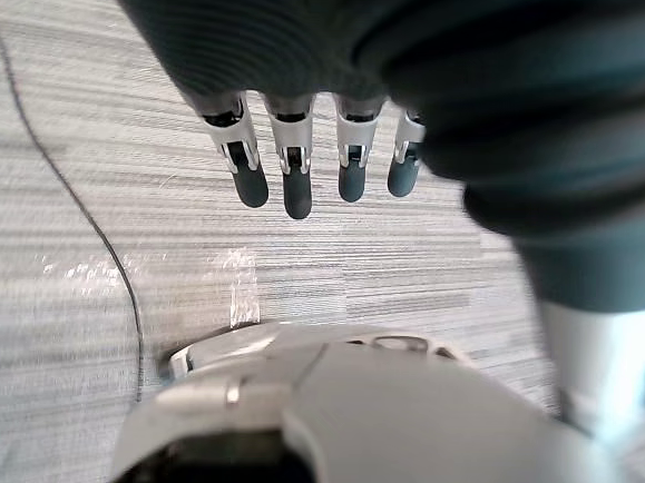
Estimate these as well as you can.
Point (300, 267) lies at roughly 0.57 m from the camera.
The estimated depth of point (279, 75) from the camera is 0.08 m.
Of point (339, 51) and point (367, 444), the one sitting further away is point (367, 444).
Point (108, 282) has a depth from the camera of 0.46 m.
